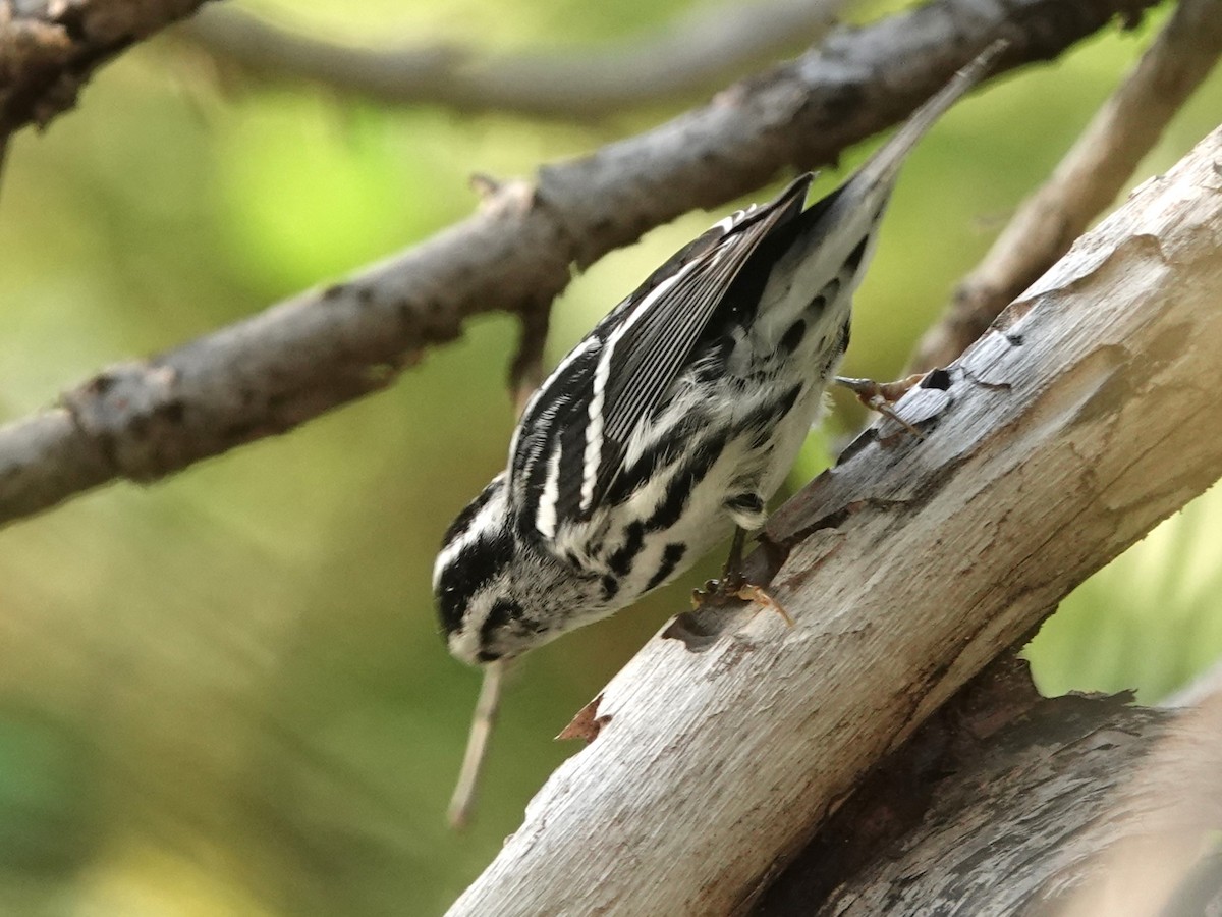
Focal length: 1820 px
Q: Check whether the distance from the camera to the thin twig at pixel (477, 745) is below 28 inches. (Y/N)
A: Y.
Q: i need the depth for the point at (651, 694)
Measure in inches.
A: ~9.5 inches.
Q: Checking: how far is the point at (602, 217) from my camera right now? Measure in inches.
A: ~12.9 inches.
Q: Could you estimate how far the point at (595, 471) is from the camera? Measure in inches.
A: ~10.7 inches.
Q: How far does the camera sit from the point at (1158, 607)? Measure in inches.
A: ~10.1 inches.
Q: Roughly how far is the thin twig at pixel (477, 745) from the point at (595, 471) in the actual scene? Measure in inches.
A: ~2.0 inches.
